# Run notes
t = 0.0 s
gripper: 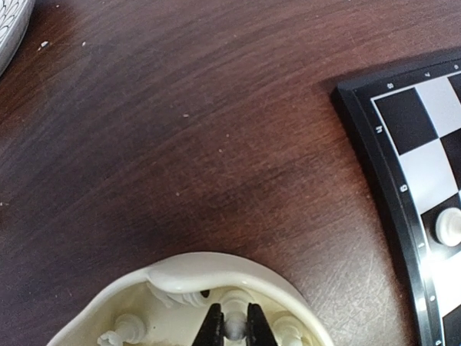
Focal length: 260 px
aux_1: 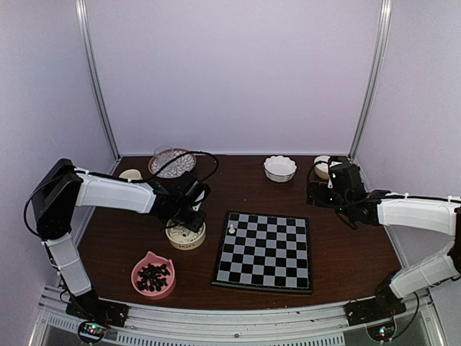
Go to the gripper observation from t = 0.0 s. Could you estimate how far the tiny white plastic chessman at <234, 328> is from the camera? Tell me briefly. Maybe 3.3 in.
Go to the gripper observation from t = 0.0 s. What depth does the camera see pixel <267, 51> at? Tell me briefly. Around 5.7 in.
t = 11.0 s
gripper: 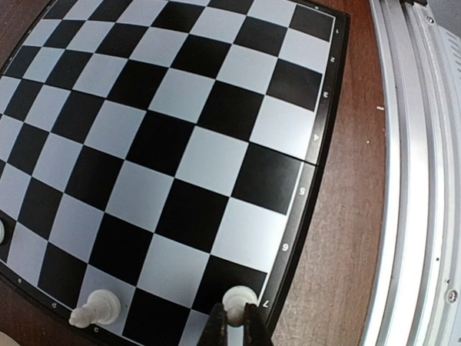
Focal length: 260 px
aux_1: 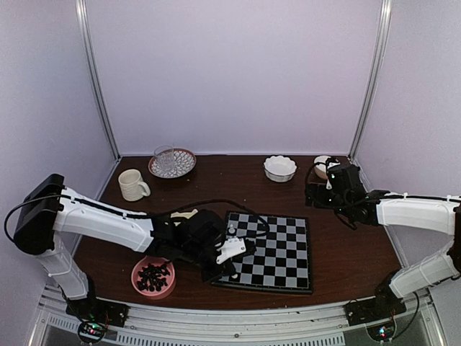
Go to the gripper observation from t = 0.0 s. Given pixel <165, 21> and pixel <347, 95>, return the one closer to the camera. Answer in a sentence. Pixel <347, 95> is the nearer one.
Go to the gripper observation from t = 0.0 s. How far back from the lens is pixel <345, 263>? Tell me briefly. Looks like 4.8 in.
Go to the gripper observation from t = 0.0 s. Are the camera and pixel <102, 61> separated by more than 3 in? yep
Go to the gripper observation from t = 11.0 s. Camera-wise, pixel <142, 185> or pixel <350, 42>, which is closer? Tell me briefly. Pixel <142, 185>, it seems.
